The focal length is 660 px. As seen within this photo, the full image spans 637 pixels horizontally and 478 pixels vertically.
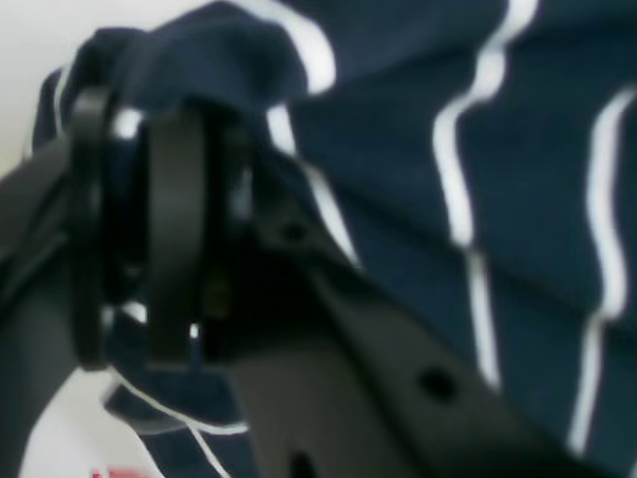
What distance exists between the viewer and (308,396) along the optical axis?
0.081 m

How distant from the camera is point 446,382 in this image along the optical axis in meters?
0.072

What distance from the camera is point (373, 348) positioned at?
73 millimetres

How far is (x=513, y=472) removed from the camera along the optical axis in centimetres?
6.2

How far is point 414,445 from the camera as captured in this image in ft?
0.207
